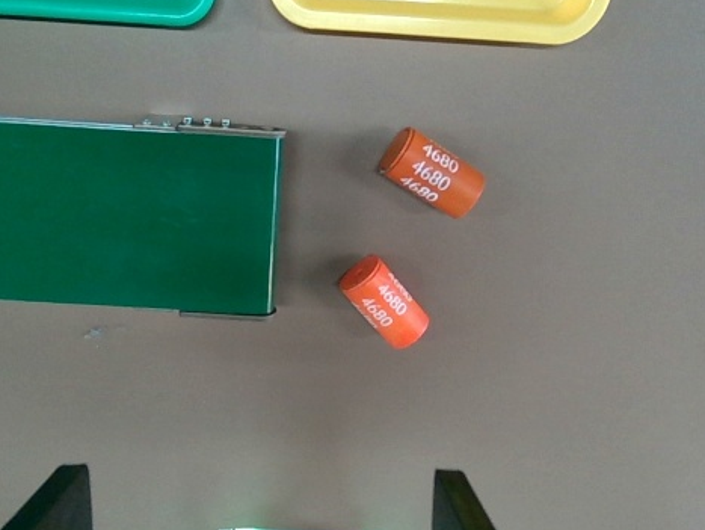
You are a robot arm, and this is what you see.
Tell me how much more distant point <189, 335> is than point <138, 40>.
A) 22 centimeters
B) 2 centimeters
C) 11 centimeters
D) 5 centimeters
C
Tell me how much more distant point <415, 446> is than point <459, 508>.
A) 52 centimeters
B) 26 centimeters
C) 13 centimeters
A
In three-dimensional space, how far apart are point <459, 508> and point <415, 446>?
A) 29 centimeters
B) 54 centimeters
C) 9 centimeters
D) 16 centimeters
B
What's the depth to point <142, 518>?
A) 31 centimeters
B) 66 centimeters
B
Guess how far point <604, 419> is from the lens.
A) 65 centimeters
B) 202 centimeters
C) 139 centimeters
D) 95 centimeters
A
How far does point <246, 378> sit from point <142, 518>?
A) 23 centimeters
B) 13 centimeters
A
